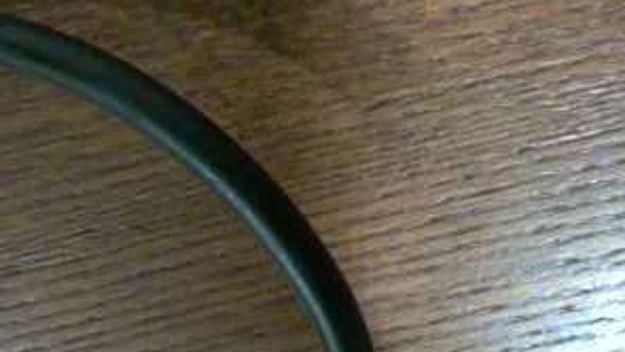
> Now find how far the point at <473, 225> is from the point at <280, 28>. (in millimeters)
35 millimeters.
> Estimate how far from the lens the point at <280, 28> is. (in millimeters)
84 millimeters.
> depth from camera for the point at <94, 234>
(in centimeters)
9.2 centimeters.
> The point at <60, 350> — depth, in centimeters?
9.7 centimeters.
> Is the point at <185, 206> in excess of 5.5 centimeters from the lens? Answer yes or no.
Yes.
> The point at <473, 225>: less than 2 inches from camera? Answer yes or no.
No.
